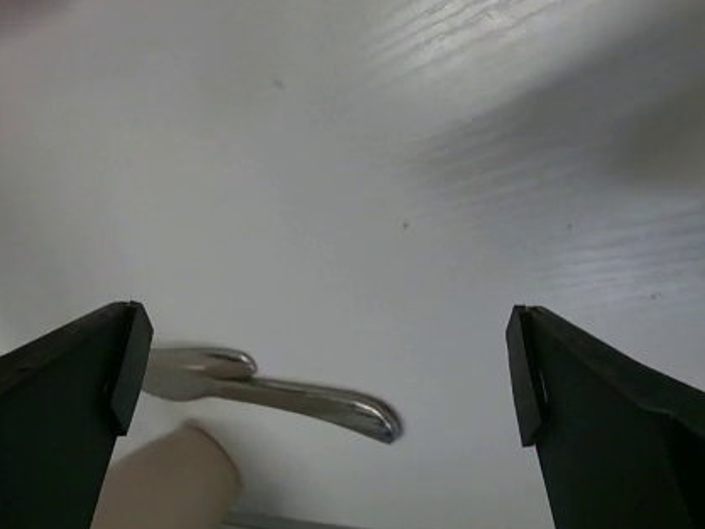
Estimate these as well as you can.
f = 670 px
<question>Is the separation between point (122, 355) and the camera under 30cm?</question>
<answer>yes</answer>
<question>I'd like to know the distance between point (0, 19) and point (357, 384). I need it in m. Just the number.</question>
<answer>0.227</answer>
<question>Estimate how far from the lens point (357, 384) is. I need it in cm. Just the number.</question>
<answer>26.9</answer>
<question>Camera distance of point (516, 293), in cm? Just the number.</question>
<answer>19.9</answer>
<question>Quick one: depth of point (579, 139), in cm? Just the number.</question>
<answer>16.4</answer>
